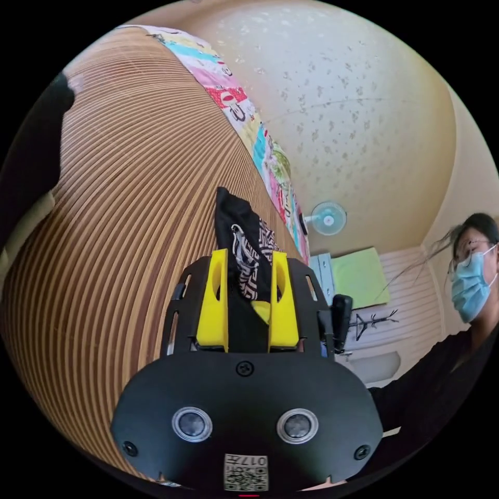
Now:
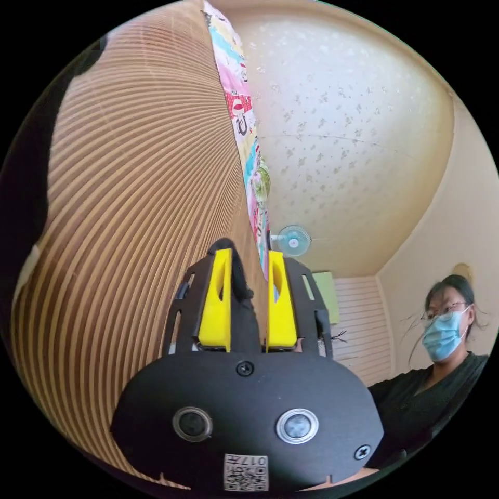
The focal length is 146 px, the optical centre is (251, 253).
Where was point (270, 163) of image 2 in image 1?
[284, 144]
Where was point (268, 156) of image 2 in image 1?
[280, 138]
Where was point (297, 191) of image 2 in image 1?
[319, 165]
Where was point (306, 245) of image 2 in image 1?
[342, 220]
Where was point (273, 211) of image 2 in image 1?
[301, 192]
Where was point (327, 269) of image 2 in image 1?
[370, 245]
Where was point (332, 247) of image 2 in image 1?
[371, 219]
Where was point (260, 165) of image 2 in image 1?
[274, 148]
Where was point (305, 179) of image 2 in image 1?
[324, 152]
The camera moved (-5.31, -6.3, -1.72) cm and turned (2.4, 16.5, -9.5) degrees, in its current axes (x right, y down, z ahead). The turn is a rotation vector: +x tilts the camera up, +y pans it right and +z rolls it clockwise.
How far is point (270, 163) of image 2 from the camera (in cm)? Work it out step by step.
Same point in image 1: (284, 144)
Lens distortion: too large to triangulate
Depth ≈ 119.7 cm
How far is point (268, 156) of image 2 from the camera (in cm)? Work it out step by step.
Same point in image 1: (280, 138)
Lens distortion: too large to triangulate
Depth ≈ 114.0 cm
